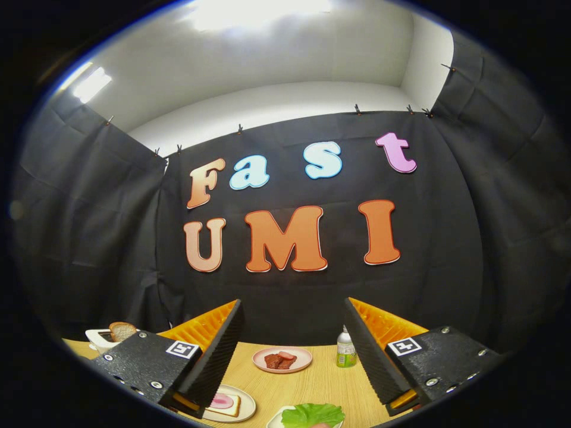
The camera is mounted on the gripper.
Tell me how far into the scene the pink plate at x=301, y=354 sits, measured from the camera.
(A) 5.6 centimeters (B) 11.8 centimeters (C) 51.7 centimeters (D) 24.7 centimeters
C

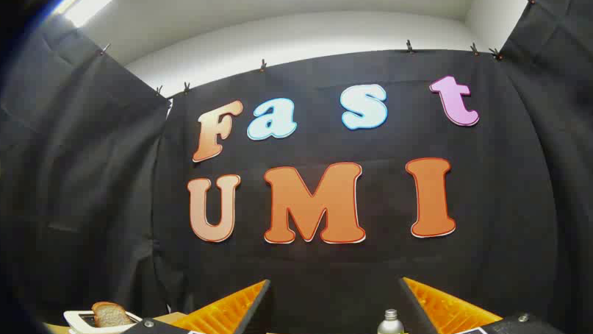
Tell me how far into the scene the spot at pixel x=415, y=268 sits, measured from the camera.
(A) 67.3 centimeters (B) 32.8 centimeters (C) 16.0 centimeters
A

